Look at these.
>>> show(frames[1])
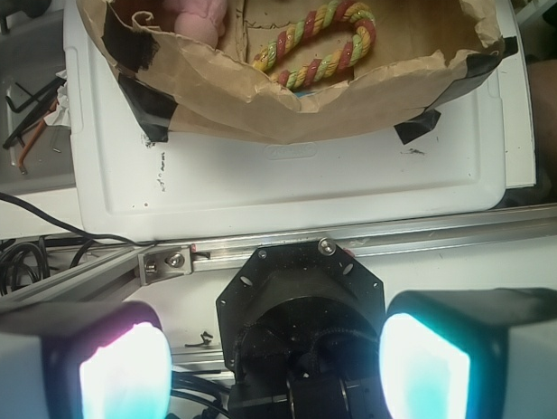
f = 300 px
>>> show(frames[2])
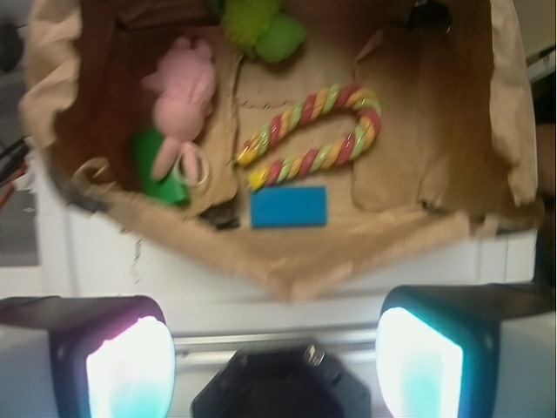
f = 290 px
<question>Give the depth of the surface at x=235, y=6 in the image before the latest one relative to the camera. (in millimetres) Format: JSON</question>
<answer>{"estimate_mm": 271}</answer>
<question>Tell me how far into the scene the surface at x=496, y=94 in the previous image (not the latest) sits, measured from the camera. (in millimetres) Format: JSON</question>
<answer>{"estimate_mm": 288}</answer>
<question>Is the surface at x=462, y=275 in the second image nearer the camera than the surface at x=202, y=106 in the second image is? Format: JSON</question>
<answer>{"estimate": false}</answer>
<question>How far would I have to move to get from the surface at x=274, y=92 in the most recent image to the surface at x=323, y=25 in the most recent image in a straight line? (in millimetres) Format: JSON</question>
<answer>{"estimate_mm": 69}</answer>
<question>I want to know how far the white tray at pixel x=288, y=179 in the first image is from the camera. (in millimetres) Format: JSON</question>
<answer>{"estimate_mm": 286}</answer>
